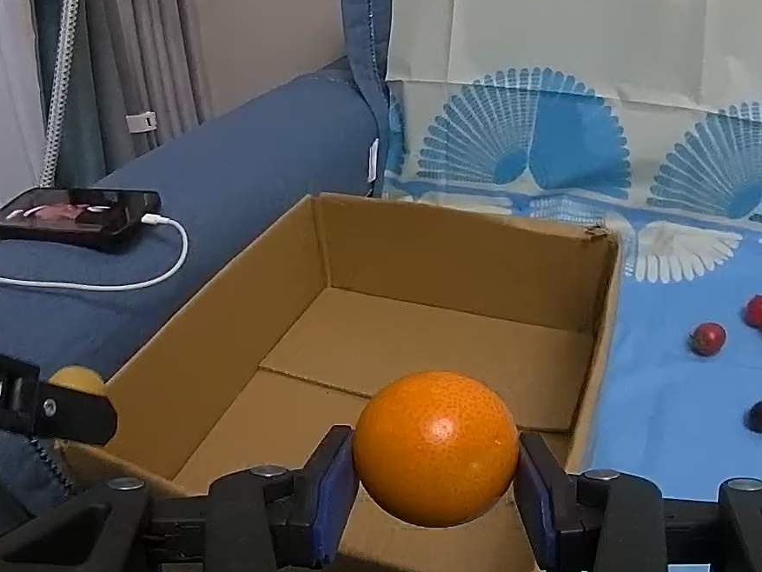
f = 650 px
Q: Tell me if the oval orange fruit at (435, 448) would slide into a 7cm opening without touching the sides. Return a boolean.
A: true
